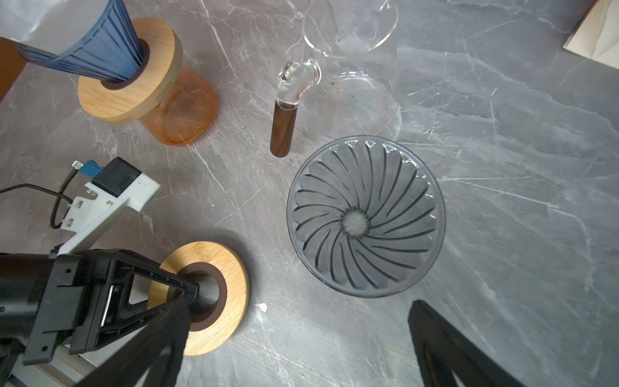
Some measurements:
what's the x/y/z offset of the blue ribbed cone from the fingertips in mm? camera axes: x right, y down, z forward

-167, -154, 81

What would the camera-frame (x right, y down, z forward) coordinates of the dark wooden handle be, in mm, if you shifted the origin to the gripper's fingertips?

-18, -103, 112

